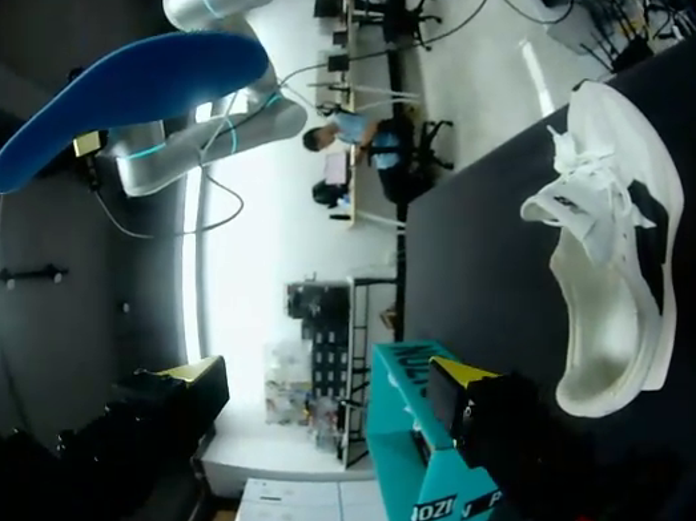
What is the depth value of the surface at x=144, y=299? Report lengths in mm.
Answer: Its depth is about 2759 mm.
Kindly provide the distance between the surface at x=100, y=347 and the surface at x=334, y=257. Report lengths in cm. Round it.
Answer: Roughly 284 cm in a straight line.
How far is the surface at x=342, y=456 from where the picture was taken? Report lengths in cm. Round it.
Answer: It's roughly 294 cm from the lens.
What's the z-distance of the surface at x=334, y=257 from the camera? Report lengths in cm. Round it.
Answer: The surface at x=334, y=257 sits about 321 cm away.
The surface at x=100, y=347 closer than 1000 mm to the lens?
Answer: no
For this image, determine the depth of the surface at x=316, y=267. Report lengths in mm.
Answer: About 3202 mm.
